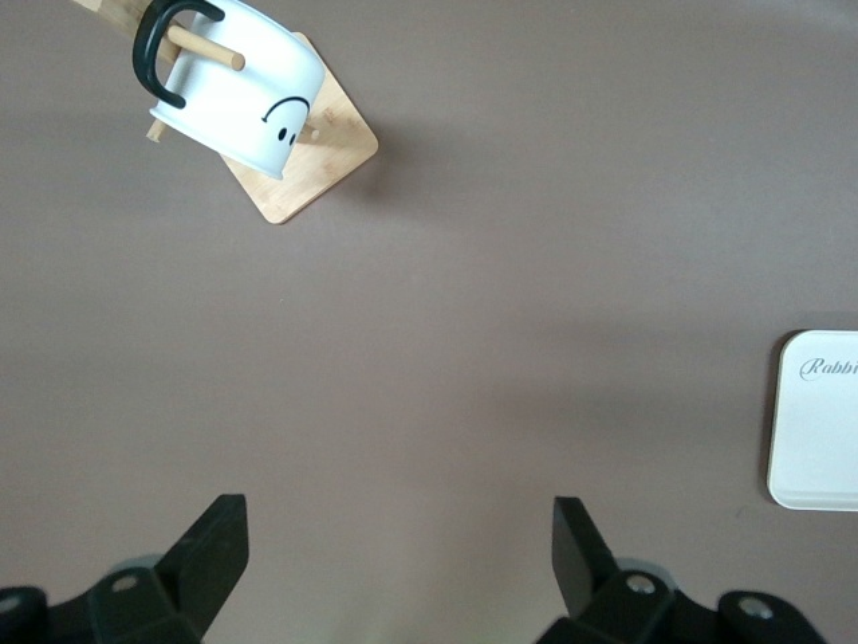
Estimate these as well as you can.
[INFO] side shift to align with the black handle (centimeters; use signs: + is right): -15.5
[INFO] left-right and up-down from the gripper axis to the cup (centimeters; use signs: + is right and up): -10.4, 17.9
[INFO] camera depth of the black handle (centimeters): 29.3
